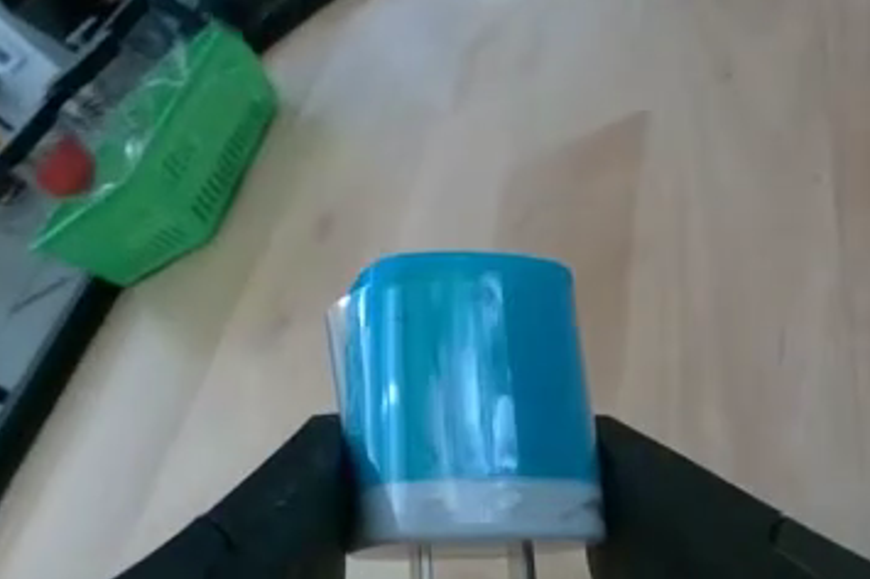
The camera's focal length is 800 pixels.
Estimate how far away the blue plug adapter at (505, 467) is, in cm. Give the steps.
True size ≈ 2.7 cm
Edges: (355, 489), (595, 455)
Apparent size = √((595 - 355)² + (489 - 455)²) = 242 px
Distance = focal length · true size / apparent size = 800 · 2.7 / 242 = 8.9 cm
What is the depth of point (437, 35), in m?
0.369
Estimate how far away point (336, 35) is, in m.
0.489
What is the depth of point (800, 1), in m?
0.204
